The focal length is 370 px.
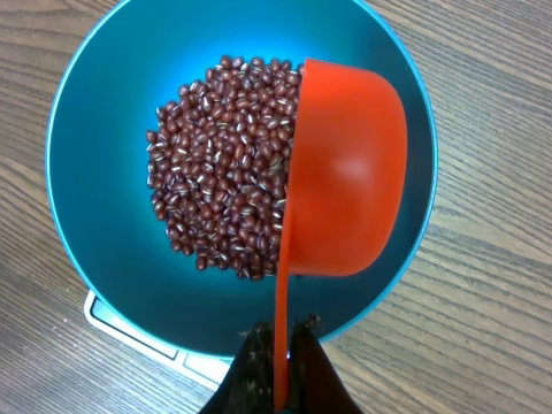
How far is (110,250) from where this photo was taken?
184mm

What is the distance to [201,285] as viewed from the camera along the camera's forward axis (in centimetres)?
20.5

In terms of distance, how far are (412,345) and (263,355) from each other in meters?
0.21

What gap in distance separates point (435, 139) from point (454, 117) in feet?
0.38

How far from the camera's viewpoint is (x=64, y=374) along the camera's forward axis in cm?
28.0

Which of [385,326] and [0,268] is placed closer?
[385,326]

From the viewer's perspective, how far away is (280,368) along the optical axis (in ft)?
0.23

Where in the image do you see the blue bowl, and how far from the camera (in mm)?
[99, 265], 173 mm

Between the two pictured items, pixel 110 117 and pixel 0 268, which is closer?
pixel 110 117

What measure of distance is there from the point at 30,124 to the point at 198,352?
225mm

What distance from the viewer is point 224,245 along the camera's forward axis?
208 millimetres

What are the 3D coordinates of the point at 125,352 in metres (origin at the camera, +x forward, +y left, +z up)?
(0.273, 0.108, -0.105)

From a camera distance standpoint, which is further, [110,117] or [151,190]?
[151,190]

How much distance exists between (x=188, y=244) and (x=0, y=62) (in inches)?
8.23

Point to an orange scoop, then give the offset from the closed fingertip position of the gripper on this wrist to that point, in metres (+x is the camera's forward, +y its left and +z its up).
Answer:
(345, 173), offset (0.009, -0.016, 0.044)

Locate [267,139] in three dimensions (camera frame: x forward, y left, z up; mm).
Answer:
(197, 4, 35)

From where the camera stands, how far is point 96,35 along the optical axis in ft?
0.52

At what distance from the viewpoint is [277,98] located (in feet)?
0.66

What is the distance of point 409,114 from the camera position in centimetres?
15.5
